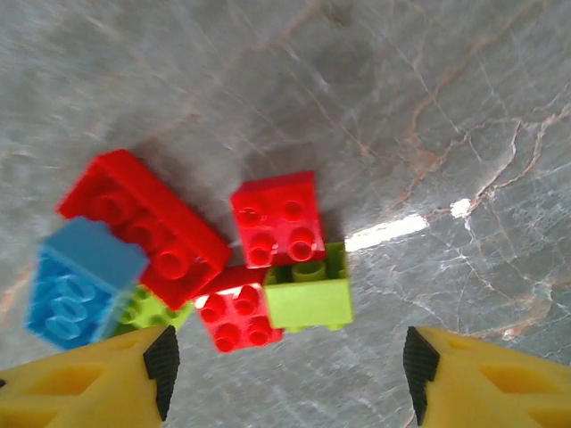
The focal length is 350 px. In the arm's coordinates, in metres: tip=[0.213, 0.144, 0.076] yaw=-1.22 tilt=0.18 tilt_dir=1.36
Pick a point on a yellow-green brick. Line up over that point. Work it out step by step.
Yellow-green brick: pixel (308, 294)
Where the gripper would land: (305, 275)
Gap right in the picture ~ 0.002 m
Gap up in the picture ~ -0.007 m
Picture right, in the arm's axes = (cos(yaw), sin(yaw)) = (cos(-1.22), sin(-1.22)) = (0.344, -0.939)
Picture up, in the arm's axes = (-sin(yaw), cos(yaw)) = (0.939, 0.344)
Move = gap right * picture right + gap up * picture up = 0.002 * (0.344, -0.939) + (-0.007) * (0.939, 0.344) = (-0.006, -0.004) m
Target = tip + move = (0.213, 0.144) + (-0.006, -0.004) = (0.207, 0.140) m
Distance to move = sqrt((-0.006)**2 + (-0.004)**2) = 0.007 m
Lined up before the move (within 0.02 m)? 0.007 < 0.02, so yes
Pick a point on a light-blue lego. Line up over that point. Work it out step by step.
Light-blue lego: pixel (87, 272)
Where the gripper would land: (305, 275)
Gap right in the picture ~ -0.073 m
Gap up in the picture ~ 0.004 m
Picture right, in the arm's axes = (cos(yaw), sin(yaw)) = (cos(-1.22), sin(-1.22)) = (0.344, -0.939)
Picture up, in the arm's axes = (-sin(yaw), cos(yaw)) = (0.939, 0.344)
Move = gap right * picture right + gap up * picture up = -0.073 * (0.344, -0.939) + 0.004 * (0.939, 0.344) = (-0.021, 0.070) m
Target = tip + move = (0.213, 0.144) + (-0.021, 0.070) = (0.192, 0.214) m
Distance to move = sqrt((-0.021)**2 + 0.070**2) = 0.073 m
Lined up before the move (within 0.02 m)? 0.073 >= 0.02, so no
